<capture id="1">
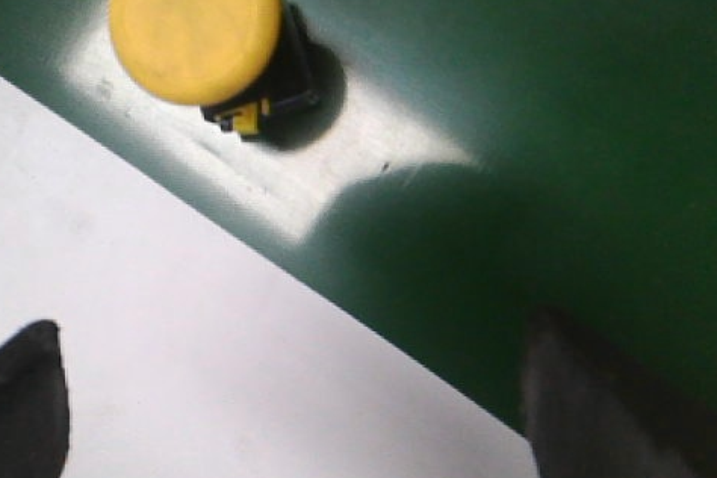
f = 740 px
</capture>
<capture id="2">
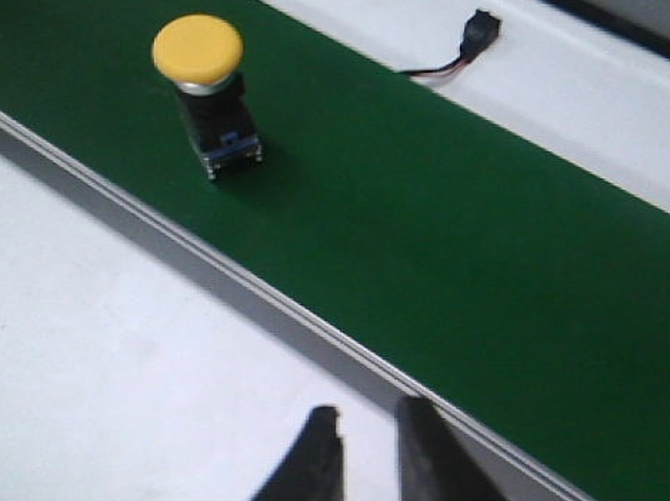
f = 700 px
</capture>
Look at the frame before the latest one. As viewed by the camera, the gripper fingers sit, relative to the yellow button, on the right.
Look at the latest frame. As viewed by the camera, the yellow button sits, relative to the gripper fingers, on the left.
